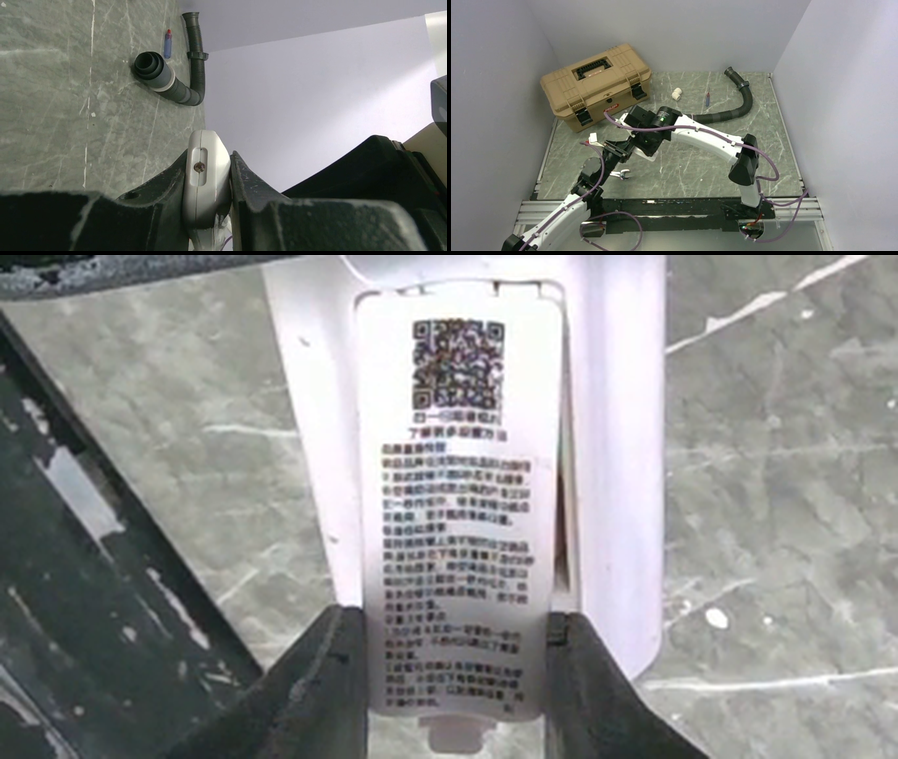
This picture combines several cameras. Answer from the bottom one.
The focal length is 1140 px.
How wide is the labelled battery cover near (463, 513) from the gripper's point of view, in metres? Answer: Roughly 0.023 m.
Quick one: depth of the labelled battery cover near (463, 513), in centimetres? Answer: It's about 13.9 cm away.
